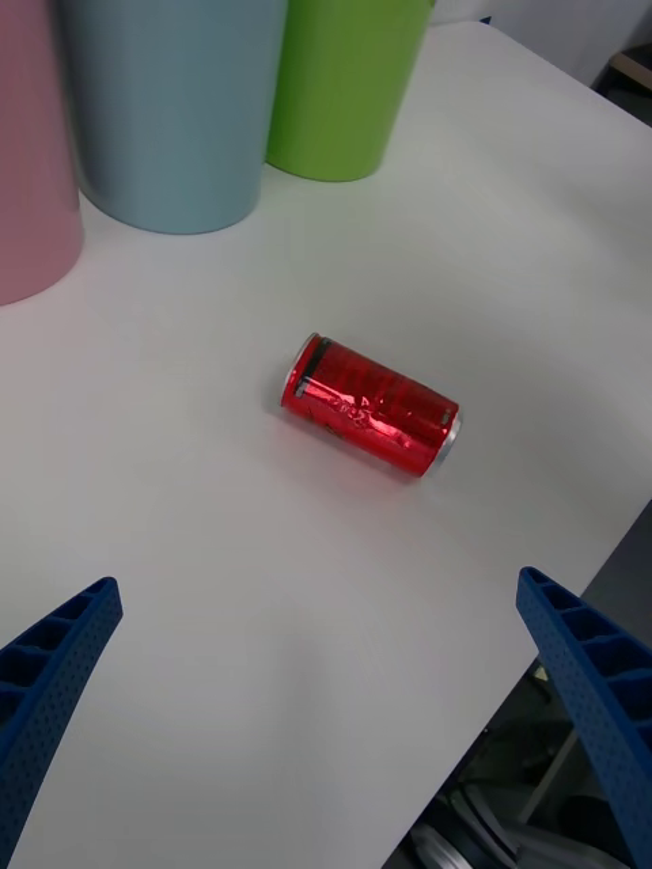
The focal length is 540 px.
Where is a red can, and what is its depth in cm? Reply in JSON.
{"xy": [400, 421], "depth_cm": 31.0}
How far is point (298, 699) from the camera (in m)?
0.27
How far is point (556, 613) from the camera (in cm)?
12.8
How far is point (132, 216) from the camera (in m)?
0.40
